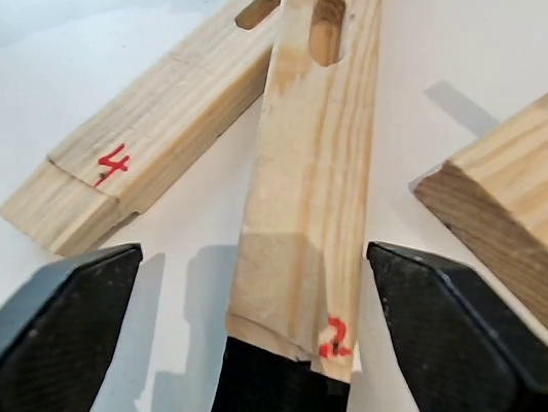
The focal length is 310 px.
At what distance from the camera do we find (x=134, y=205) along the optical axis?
10.8 centimetres

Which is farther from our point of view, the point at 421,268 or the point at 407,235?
the point at 407,235

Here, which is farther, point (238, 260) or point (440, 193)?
point (440, 193)

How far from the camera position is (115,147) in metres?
0.107

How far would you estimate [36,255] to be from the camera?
0.114m

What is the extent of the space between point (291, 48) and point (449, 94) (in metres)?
0.075

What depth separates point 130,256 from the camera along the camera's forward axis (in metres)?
0.087

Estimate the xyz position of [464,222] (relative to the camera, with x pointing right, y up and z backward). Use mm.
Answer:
(64, -6, -110)

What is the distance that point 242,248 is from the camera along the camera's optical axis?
88 mm

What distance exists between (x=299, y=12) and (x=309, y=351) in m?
0.120

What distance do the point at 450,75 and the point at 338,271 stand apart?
11.6 cm

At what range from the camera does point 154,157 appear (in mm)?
104

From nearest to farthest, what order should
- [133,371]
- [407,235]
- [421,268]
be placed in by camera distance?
[421,268] → [133,371] → [407,235]

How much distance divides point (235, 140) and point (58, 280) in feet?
0.290

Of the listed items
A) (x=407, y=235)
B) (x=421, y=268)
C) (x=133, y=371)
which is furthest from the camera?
(x=407, y=235)

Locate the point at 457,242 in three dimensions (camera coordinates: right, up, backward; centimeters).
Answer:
(6.5, -1.3, -11.6)

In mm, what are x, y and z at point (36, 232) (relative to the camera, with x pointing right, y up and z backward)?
(-76, -8, -95)

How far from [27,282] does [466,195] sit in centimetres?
12.2

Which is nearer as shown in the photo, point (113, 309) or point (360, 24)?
point (113, 309)

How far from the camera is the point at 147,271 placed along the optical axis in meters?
0.111

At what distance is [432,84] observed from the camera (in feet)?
0.488

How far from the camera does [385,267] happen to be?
0.091 metres

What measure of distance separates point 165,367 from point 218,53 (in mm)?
117
